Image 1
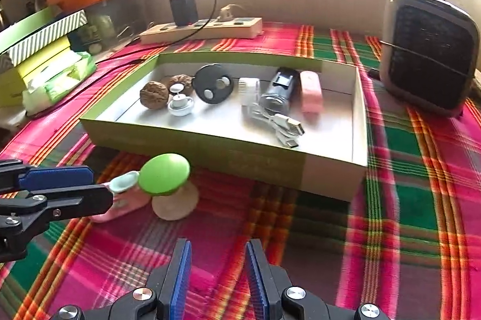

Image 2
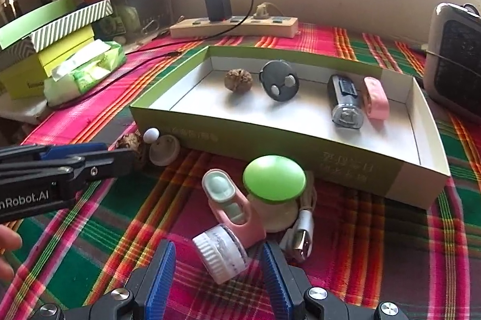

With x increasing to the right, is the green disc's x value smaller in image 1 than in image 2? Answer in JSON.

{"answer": "yes"}

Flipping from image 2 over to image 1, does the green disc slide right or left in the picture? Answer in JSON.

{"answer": "left"}

